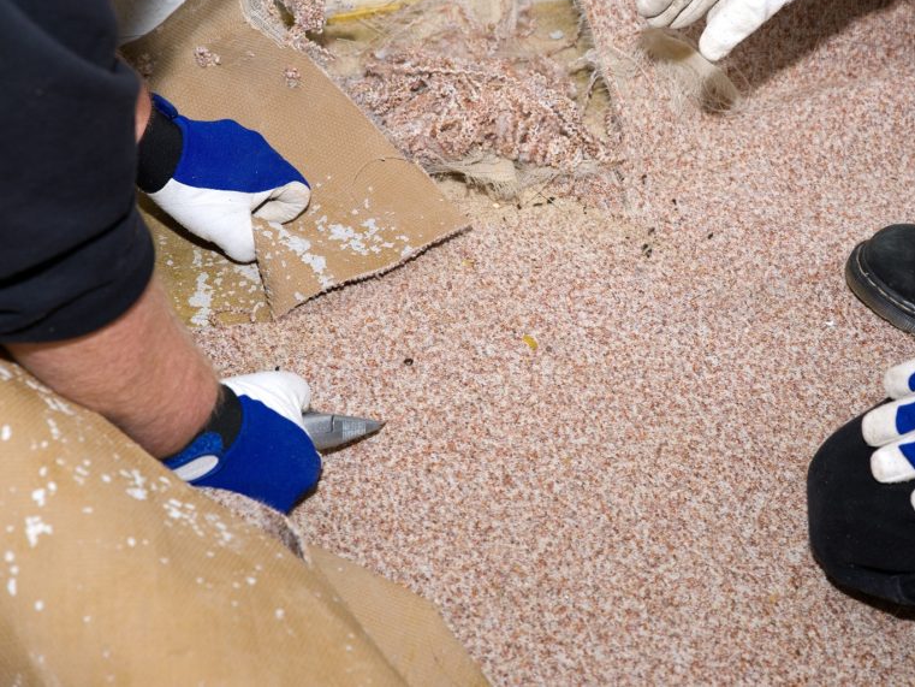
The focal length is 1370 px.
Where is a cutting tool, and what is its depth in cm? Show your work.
Pixel: (338, 428)
Opposite edges: (304, 428), (382, 426)
Size in the image = √((382 − 304)² + (428 − 426)²) = 78 px
Actual size ≈ 6.8 cm
Depth = focal length × actual size ÷ size in the image = 1370 × 6.8 ÷ 78 = 119.4 cm
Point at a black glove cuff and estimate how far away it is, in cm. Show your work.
Pixel: (158, 152)
Opposite edges: (150, 191), (165, 114)
Size in the image = √((165 − 150)² + (191 − 114)²) = 78 px
Actual size ≈ 6.9 cm
Depth = focal length × actual size ÷ size in the image = 1370 × 6.9 ÷ 78 = 121.2 cm
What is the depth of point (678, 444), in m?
1.227
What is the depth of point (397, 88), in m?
1.330
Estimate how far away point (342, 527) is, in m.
1.176
